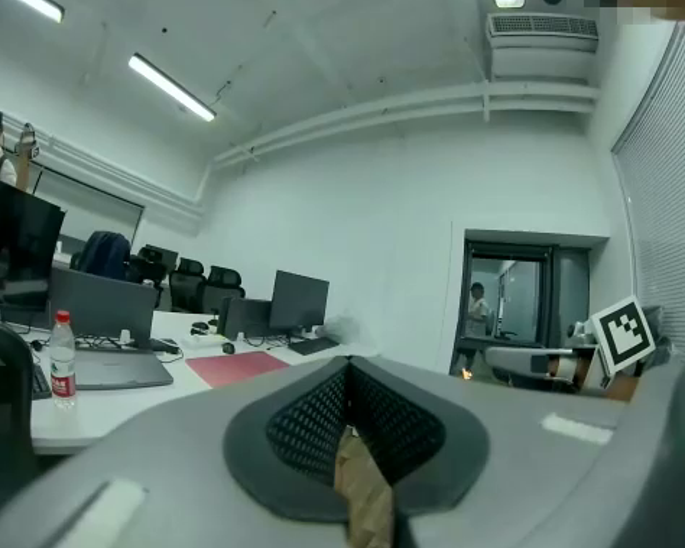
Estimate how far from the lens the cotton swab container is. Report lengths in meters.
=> I can't see the cotton swab container here.
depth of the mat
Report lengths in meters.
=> 0.88 m
